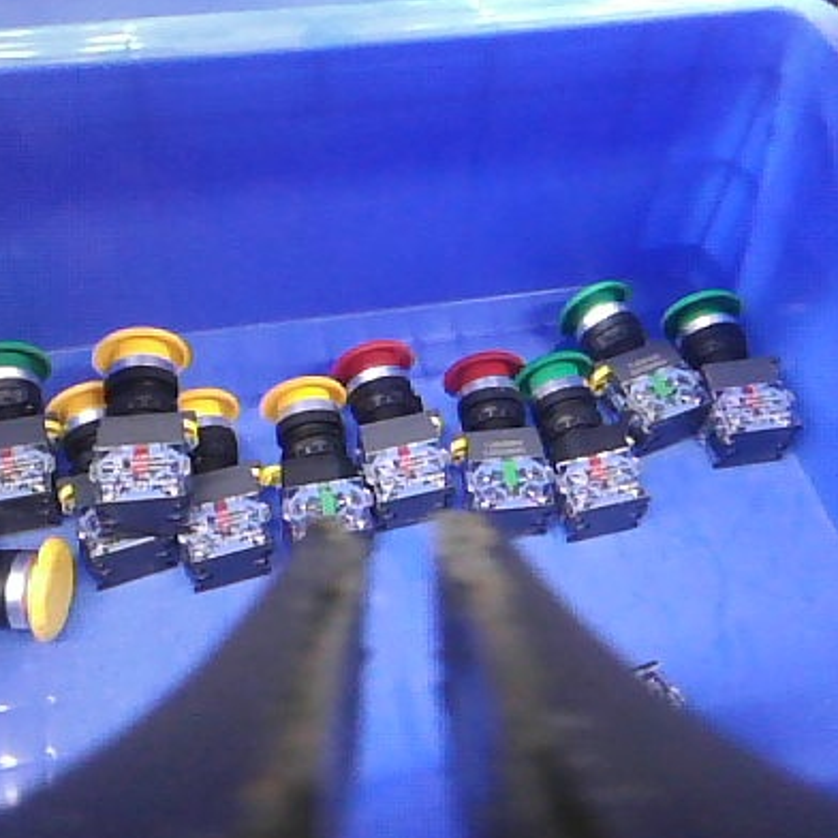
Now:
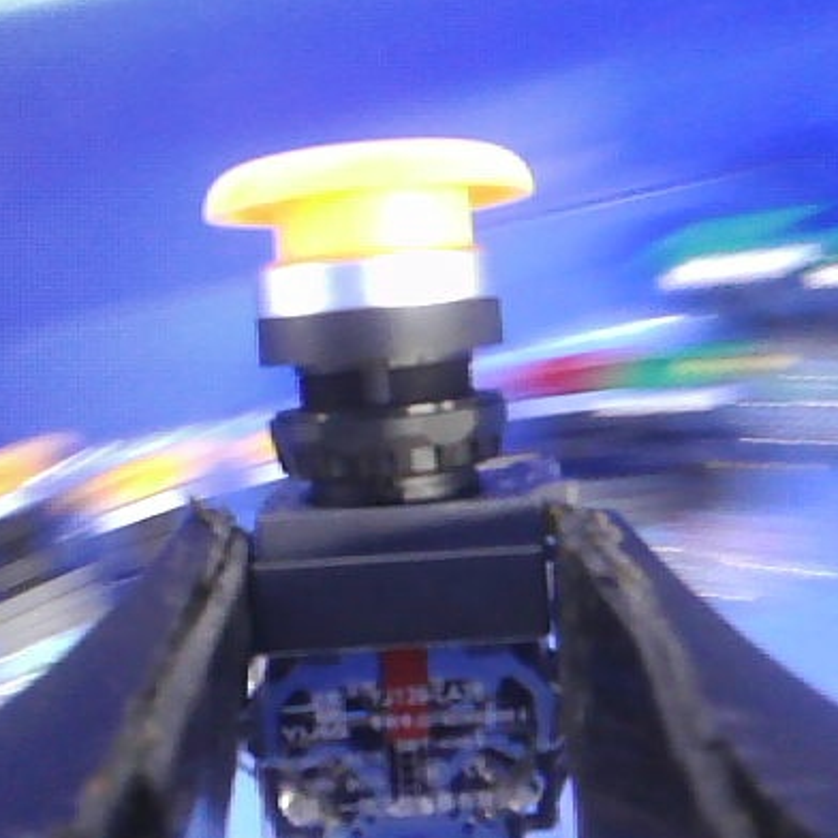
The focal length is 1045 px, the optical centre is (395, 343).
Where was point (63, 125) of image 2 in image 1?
[264, 127]
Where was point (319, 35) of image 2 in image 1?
[429, 92]
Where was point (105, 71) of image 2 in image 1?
[299, 91]
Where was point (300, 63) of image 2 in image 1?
[415, 111]
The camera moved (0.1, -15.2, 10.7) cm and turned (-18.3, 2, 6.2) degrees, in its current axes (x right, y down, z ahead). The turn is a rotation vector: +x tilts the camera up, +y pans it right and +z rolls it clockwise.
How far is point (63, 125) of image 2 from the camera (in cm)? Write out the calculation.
Match in image 1: (264, 127)
Lens distortion: small
Corrected for the turn = (264, 127) rotated by (18.3, -2, -6.2) degrees = (162, -241)
Parallax in y = -241 − 125 = -366 px
Pixels from centre = -241 − 343 = -584 px
Depth = (focal length × move down − pixels from centre × move ahead) ÷ parallax = (1045 × (-15.2) − (-584) × 10.7) ÷ (-366) = (-15884 − (-6248.8)) ÷ (-366) = -9635.2 ÷ (-366) = 26.3 cm
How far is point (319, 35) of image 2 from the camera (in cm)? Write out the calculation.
Match in image 1: (429, 92)
Lens distortion: small
Corrected for the turn = (429, 92) rotated by (18.3, -2, -6.2) degrees = (343, -305)
Parallax in y = -305 − 35 = -340 px
Pixels from centre = -305 − 343 = -648 px
Depth = (focal length × move down − pixels from centre × move ahead) ÷ parallax = (1045 × (-15.2) − (-648) × 10.7) ÷ (-340) = (-15884 − (-6933.6)) ÷ (-340) = -8950.4 ÷ (-340) = 26.3 cm
